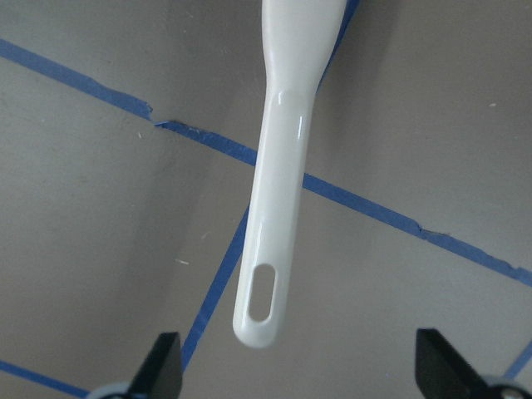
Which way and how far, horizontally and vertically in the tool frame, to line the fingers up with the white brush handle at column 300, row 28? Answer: 0.002 metres right; 0.133 metres up.
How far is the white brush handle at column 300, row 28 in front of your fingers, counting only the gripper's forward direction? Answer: Approx. 0.026 metres.
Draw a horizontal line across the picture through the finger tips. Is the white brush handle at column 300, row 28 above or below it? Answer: Above.
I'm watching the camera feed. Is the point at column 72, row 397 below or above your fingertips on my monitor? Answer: Below.
